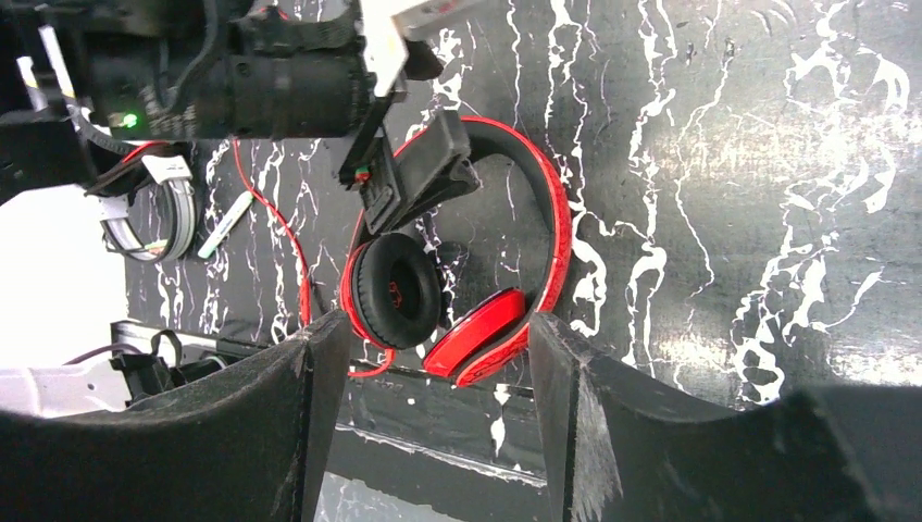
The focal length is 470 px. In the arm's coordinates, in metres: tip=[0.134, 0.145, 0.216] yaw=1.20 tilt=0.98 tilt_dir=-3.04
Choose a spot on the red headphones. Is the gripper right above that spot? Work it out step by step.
Red headphones: pixel (388, 285)
Where the gripper would land: (616, 279)
Gap right in the image ≈ -0.145 m
Gap up in the image ≈ -0.004 m
Image right, in the arm's axes = (cos(yaw), sin(yaw)) = (cos(1.20), sin(1.20)) = (0.362, 0.932)
Image up, in the arm's axes = (-sin(yaw), cos(yaw)) = (-0.932, 0.362)
Move = gap right * image right + gap up * image up = -0.145 * (0.362, 0.932) + (-0.004) * (-0.932, 0.362) = (-0.049, -0.137) m
Target = tip + move = (0.134, 0.145) + (-0.049, -0.137) = (0.085, 0.008) m
Length of the move = sqrt((-0.049)^2 + (-0.137)^2) = 0.145 m
Lined up (within 0.02 m)? 0.145 >= 0.02, so no
